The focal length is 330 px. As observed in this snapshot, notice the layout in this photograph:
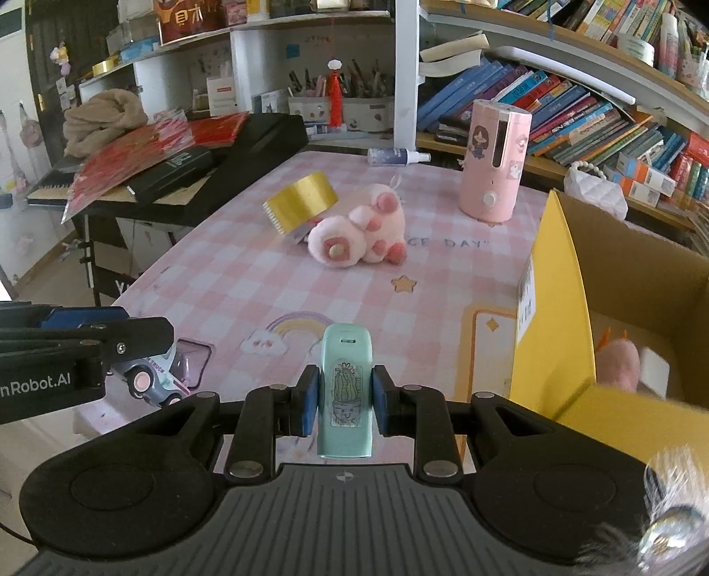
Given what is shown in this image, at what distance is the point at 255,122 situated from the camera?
2.060 ft

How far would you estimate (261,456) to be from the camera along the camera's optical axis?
0.061m

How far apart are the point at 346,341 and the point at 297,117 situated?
646 millimetres

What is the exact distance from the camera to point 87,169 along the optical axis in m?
0.603

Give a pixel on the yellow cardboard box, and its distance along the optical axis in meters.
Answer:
(563, 310), 0.166 meters

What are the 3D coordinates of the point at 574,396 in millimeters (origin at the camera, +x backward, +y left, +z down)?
(-117, -104, 45)

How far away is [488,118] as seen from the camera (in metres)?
0.340

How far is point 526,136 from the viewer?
0.344 meters

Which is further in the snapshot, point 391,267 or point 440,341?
point 391,267

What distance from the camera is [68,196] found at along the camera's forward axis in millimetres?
551

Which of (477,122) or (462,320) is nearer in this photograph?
(462,320)

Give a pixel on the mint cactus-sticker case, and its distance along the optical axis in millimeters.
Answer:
(344,395), 123 millimeters

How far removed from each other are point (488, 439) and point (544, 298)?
187 mm

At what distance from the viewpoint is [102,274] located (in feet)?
3.260

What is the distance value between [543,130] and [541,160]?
0.066 meters

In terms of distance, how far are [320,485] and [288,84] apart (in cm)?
99.2

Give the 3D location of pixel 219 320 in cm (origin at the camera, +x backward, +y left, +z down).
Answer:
(-29.8, 11.6, 2.3)

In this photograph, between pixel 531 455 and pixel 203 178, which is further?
pixel 203 178

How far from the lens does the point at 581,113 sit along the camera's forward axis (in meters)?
0.459
